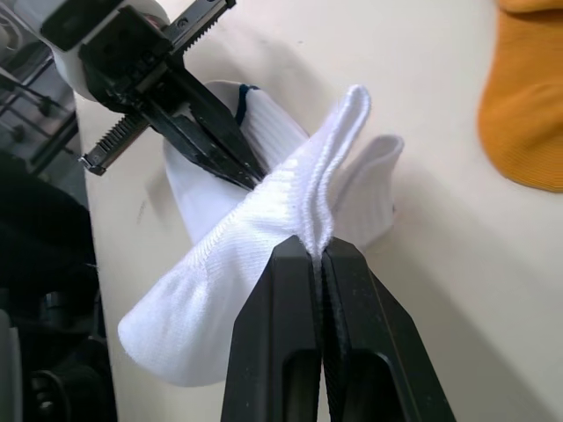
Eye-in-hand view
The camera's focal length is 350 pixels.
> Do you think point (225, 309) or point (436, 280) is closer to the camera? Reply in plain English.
Should be point (225, 309).
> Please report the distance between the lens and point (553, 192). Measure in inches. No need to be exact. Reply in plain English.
Around 5 inches.
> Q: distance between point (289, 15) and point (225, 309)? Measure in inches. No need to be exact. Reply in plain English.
8 inches
